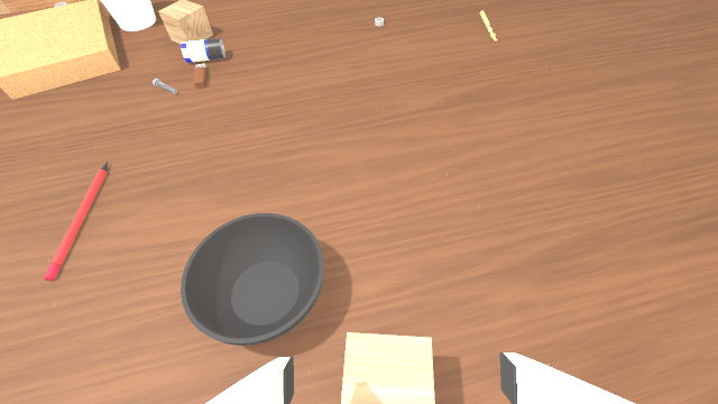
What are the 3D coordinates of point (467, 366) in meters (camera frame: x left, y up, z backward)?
(-0.077, -0.117, -0.257)

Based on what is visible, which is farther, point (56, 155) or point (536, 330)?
point (56, 155)

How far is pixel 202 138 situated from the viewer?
0.403 metres

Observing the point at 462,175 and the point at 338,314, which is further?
the point at 462,175

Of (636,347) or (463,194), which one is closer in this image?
(636,347)

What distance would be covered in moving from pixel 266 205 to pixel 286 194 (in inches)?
0.87

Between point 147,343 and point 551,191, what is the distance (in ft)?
1.217

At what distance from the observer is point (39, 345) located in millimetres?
271

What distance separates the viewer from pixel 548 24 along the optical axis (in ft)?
1.762

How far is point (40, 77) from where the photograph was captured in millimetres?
449

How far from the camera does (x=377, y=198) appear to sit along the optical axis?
34.8cm

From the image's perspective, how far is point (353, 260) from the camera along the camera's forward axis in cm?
30.9

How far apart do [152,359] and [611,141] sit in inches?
18.68

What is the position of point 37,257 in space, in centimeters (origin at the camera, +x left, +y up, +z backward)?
(28.1, -4.9, -31.6)

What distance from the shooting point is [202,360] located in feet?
0.861

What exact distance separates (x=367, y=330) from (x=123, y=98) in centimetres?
41.4

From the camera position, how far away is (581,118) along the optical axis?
411 millimetres
